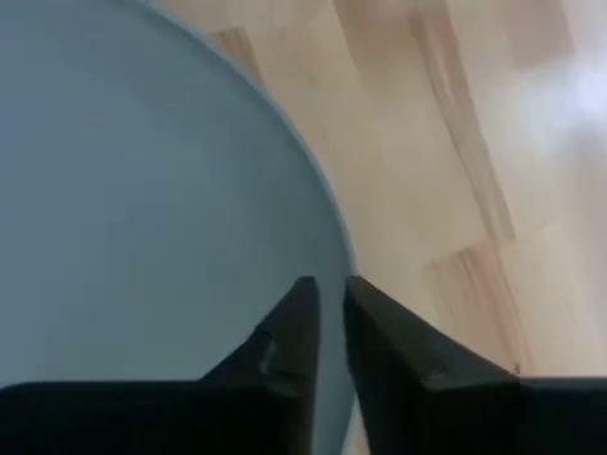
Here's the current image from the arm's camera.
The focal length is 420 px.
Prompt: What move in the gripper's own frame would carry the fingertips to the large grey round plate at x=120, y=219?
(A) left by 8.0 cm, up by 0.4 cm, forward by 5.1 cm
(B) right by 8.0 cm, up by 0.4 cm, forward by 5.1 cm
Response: A

